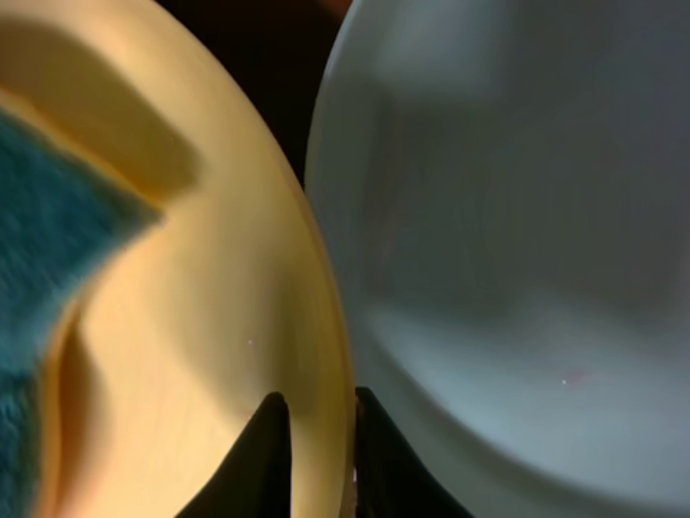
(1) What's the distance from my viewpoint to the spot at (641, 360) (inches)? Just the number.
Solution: 4.9
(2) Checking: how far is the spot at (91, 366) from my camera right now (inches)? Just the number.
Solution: 4.7
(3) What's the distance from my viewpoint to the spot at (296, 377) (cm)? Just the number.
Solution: 10.8
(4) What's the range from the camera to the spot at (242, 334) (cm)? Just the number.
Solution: 11.4
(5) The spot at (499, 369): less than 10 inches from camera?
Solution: yes
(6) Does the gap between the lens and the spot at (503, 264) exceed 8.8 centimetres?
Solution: yes
